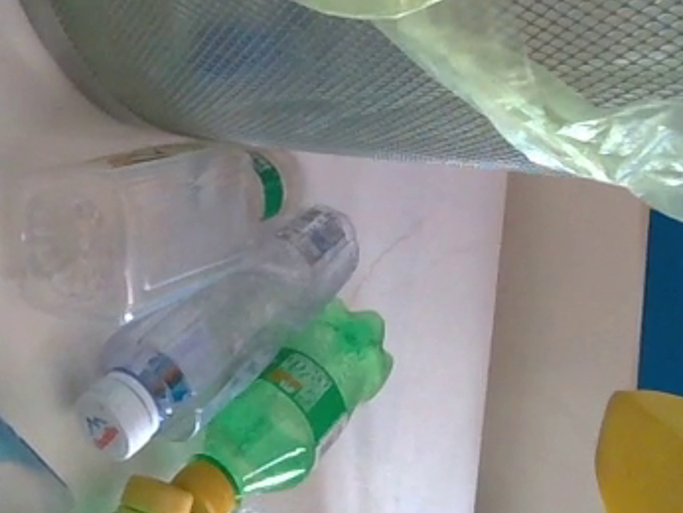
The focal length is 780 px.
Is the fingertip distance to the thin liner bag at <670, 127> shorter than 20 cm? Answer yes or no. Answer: yes
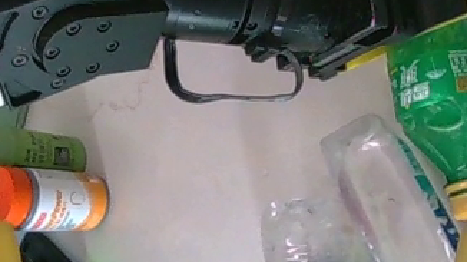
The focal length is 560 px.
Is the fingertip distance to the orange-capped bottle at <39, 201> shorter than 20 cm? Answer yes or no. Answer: no
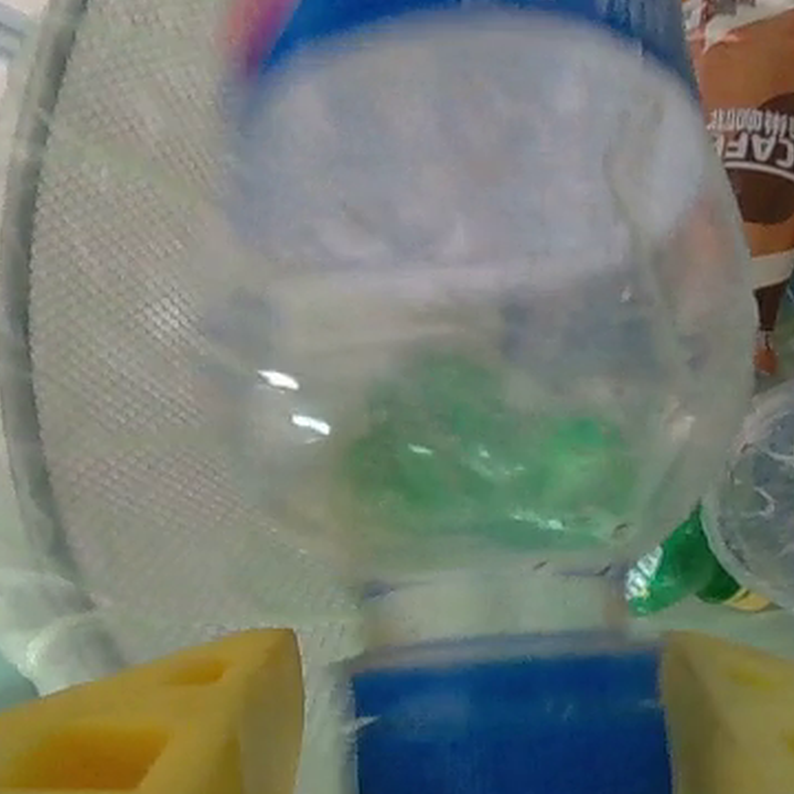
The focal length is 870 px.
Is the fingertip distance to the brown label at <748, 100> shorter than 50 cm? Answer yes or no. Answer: yes
